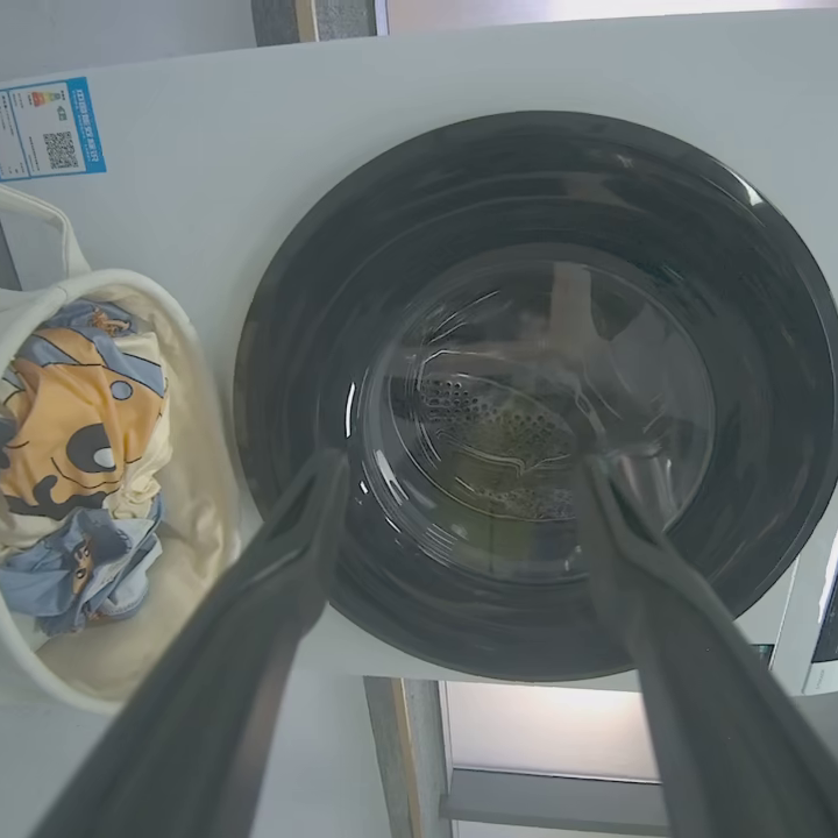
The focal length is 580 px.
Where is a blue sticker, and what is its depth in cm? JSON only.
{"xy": [36, 118], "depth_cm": 43.4}
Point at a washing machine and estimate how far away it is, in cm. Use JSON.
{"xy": [641, 242], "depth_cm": 42.2}
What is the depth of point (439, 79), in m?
0.390
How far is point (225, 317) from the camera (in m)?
0.477
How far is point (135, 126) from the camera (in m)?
0.426
